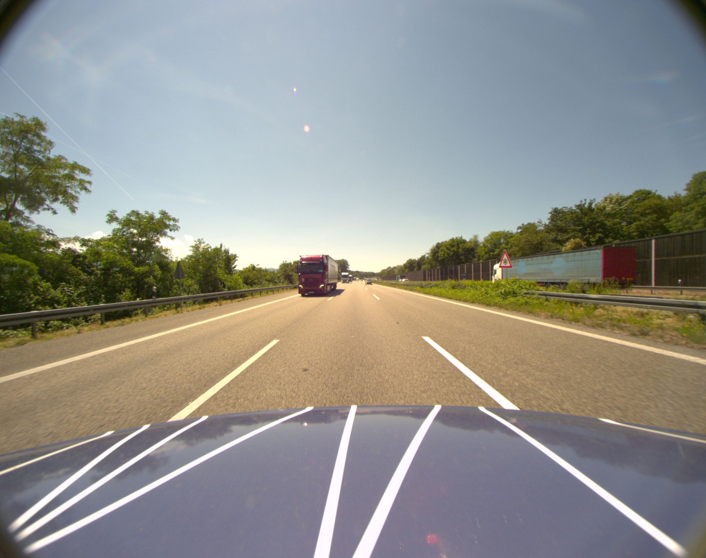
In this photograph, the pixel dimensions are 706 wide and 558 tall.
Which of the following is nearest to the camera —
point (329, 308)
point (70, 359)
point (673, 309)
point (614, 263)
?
point (70, 359)

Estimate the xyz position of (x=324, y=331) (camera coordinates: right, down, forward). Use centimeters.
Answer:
(-95, 158, 784)

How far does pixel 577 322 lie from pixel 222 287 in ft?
75.1

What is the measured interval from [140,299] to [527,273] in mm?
35697

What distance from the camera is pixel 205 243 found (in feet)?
69.3

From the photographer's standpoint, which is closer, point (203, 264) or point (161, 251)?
point (161, 251)

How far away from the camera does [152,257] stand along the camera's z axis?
1533cm

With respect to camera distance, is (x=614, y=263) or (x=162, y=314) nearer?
(x=162, y=314)

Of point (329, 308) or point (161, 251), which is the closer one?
point (329, 308)

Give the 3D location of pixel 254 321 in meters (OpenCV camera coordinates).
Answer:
(-4.03, 1.62, 10.04)

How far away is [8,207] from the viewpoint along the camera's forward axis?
12.3m

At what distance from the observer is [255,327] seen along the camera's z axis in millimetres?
8775

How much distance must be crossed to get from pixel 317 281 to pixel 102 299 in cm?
1385

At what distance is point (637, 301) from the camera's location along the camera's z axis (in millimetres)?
7828

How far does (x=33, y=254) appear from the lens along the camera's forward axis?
1014 cm

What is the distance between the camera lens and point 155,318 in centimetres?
1155

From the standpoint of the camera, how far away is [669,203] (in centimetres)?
4064

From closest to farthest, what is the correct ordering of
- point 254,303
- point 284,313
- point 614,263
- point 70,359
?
point 70,359 < point 284,313 < point 254,303 < point 614,263

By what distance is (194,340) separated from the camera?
7.22m

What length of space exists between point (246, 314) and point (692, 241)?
115ft

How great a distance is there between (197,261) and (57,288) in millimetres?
9714

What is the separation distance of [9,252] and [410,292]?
25.5 meters

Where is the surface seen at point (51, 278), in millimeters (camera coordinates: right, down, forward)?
(-13398, -164, 10962)
